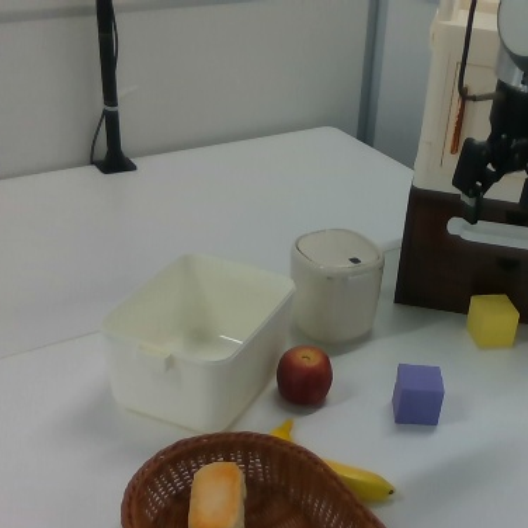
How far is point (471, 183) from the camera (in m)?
0.968
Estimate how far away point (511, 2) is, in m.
0.764
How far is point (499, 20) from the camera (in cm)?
78.7
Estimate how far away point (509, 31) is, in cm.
77.5
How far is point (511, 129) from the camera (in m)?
0.944
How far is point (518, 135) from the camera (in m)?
0.944
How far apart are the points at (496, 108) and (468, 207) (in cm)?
11.6
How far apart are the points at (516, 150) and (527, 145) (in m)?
0.021
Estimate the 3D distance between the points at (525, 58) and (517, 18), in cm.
3.5
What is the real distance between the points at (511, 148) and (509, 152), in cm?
0.6
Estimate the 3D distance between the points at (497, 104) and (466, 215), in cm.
13.2
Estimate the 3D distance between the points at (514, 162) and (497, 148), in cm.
2.9
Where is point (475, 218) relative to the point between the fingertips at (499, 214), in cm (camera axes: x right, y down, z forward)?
-3.4, 1.0, -3.5
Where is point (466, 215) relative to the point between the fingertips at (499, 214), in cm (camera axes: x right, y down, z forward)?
-4.4, 0.7, -3.7
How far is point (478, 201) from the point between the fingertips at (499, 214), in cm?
6.0
